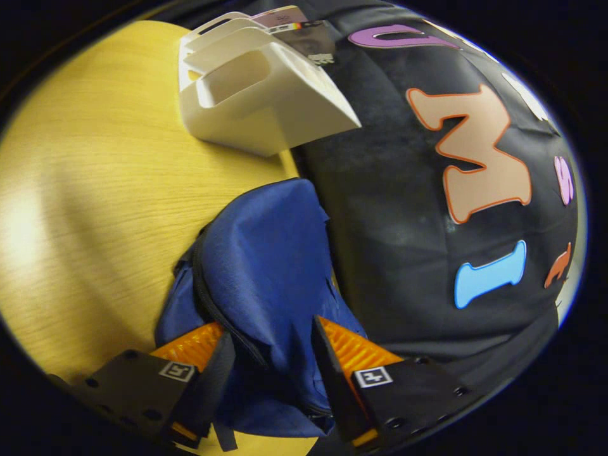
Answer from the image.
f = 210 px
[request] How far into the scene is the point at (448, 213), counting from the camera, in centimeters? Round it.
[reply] 39
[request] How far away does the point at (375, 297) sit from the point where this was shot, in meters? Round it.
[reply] 0.52
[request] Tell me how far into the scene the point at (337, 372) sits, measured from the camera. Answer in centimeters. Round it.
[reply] 6
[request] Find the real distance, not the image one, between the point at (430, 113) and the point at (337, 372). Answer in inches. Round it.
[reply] 21
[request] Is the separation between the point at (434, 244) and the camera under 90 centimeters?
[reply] Yes.
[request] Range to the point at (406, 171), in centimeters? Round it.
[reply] 41
